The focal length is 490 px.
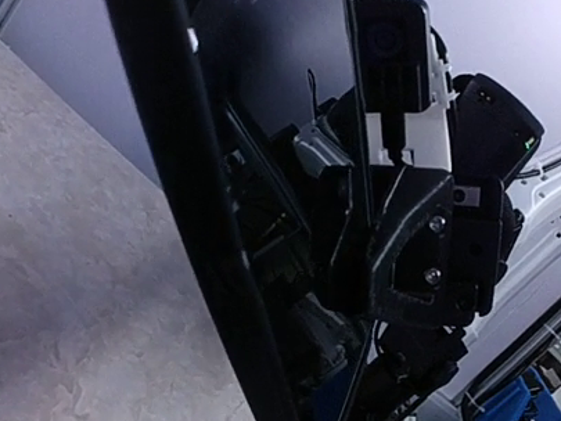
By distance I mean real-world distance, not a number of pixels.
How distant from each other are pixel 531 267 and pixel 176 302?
0.36 meters

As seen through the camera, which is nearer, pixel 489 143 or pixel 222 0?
pixel 222 0

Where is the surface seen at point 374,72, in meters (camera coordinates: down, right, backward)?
(-0.057, 0.038, -0.193)

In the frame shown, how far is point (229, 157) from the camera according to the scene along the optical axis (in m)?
0.07

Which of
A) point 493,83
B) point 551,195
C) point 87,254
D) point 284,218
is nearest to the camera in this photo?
point 284,218

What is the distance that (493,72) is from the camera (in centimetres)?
62.9

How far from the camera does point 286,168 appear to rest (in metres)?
0.09

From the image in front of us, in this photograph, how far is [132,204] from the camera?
558 mm

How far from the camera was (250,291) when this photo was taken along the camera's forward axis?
85 millimetres

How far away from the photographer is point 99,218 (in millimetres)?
485

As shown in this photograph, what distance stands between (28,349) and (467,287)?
27.3cm

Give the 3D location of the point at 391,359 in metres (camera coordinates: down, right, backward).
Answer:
(0.158, 0.117, -0.495)

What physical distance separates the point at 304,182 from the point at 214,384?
34.5cm

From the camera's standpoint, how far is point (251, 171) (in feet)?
0.27

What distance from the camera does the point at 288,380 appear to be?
0.329 feet

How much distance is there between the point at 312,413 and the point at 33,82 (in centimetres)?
65.1

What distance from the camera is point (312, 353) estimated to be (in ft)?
0.37

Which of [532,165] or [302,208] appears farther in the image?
[532,165]

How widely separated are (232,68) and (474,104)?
238mm

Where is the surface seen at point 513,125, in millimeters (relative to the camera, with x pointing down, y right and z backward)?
(-51, 137, -264)

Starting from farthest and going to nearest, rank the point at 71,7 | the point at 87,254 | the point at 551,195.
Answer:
the point at 71,7 → the point at 87,254 → the point at 551,195

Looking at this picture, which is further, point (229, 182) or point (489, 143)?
point (489, 143)

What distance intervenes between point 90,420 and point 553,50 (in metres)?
0.71
